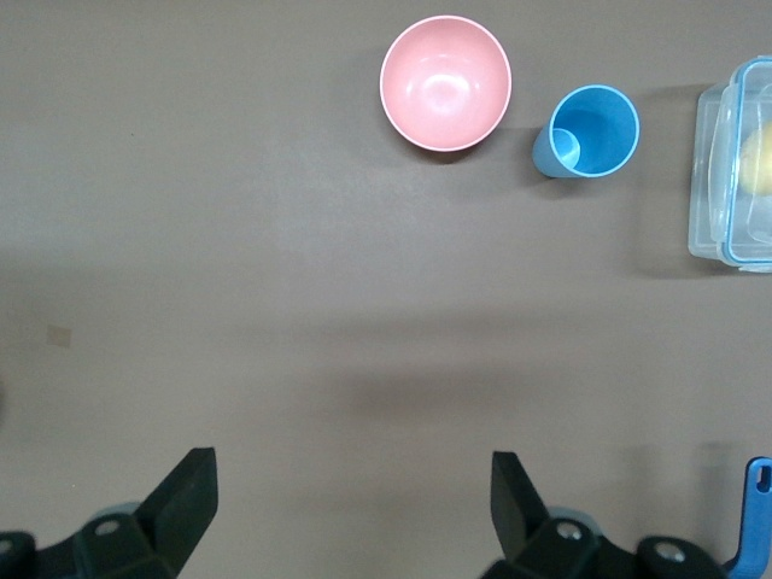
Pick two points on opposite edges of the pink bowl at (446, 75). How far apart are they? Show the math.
Physical span ≈ 13.6 cm
Edge pixels: (380, 83), (510, 83)
Span in the image = 510 - 380 = 130 px
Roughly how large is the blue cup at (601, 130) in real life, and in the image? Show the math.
Physical span ≈ 8.7 cm
Edge pixels: (542, 130), (638, 130)
Span in the image = 638 - 542 = 96 px
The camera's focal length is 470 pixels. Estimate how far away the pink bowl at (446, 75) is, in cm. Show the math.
Distance from the camera = focal length × physical span / span in the image = 470 × 13.6 / 130 = 49.2 cm
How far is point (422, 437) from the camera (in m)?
0.573
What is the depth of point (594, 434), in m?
0.569
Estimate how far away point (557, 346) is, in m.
0.558
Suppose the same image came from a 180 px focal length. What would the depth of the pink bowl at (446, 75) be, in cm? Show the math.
Distance from the camera = focal length × physical span / span in the image = 180 × 13.6 / 130 = 18.8 cm
